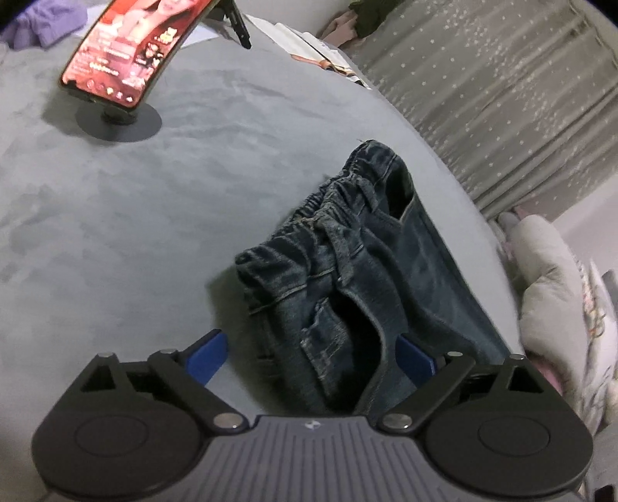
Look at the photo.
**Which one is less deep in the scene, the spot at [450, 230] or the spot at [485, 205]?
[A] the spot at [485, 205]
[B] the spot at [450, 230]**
B

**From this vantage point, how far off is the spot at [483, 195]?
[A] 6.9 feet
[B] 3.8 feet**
A

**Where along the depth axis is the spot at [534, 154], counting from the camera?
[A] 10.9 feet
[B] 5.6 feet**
B

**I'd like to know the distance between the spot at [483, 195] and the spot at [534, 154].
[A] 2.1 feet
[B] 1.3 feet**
A

